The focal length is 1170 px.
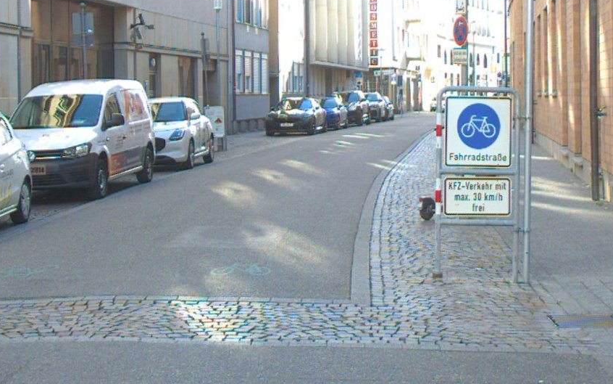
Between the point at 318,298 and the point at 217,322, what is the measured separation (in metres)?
1.35

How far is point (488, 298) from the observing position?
953 centimetres

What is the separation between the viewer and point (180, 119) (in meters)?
25.2

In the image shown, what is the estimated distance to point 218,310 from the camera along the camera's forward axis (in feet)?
28.8

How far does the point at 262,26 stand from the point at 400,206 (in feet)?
114

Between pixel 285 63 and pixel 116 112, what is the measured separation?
36283 millimetres

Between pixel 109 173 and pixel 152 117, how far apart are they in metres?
3.16

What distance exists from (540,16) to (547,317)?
2559 cm

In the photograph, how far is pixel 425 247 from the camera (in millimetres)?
12199

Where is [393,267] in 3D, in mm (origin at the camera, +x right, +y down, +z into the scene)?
(805, 662, 10929)

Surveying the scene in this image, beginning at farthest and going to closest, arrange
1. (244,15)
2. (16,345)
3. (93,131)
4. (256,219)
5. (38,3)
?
(244,15) > (38,3) > (93,131) > (256,219) > (16,345)

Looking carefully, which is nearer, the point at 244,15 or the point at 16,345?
the point at 16,345

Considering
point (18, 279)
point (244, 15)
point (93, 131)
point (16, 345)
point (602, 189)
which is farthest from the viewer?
point (244, 15)

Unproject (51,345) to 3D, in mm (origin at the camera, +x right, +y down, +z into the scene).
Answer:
(-1588, 907, 7419)

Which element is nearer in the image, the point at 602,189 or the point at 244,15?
the point at 602,189

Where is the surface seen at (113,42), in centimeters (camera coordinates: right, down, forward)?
(-541, -398, 3267)

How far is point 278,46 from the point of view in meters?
54.1

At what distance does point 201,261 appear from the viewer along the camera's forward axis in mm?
11206

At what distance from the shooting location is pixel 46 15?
2764 cm

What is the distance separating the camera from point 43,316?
8639 mm

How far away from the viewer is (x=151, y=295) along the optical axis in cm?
928

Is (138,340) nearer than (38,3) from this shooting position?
Yes

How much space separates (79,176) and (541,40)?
19037 mm
